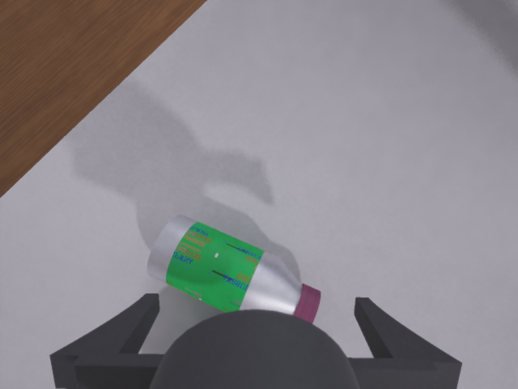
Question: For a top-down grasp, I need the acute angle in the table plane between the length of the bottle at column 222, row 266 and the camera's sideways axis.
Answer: 24 degrees

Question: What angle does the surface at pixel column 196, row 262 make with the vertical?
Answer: 87 degrees

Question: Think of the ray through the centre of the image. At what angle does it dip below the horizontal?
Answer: 75 degrees

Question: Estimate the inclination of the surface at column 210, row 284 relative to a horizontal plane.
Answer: 25 degrees

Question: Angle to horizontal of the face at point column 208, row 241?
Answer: 35 degrees

